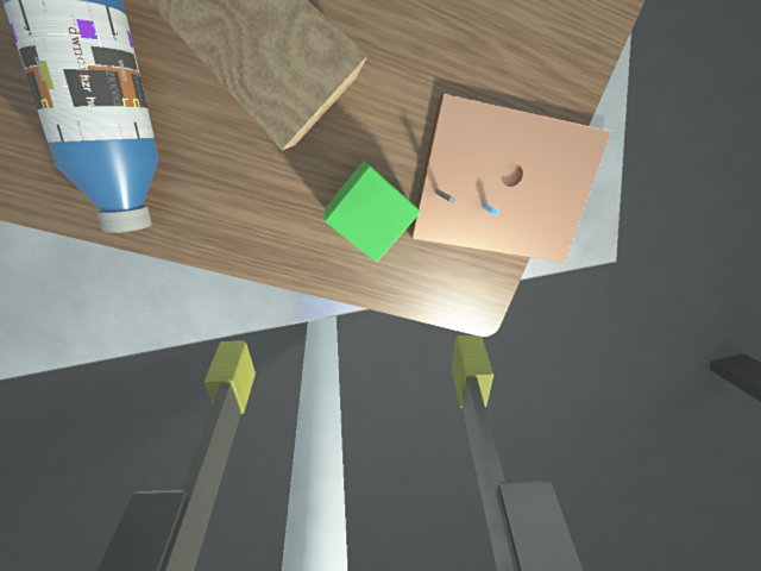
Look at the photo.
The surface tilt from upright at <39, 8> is 90 degrees.
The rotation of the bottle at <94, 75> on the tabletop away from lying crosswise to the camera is 88 degrees.
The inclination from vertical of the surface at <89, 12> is 45 degrees.
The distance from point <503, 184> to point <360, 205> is 0.12 m.
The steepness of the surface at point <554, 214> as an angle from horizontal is 0 degrees.
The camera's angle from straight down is 22 degrees.
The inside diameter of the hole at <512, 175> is 0.02 m.
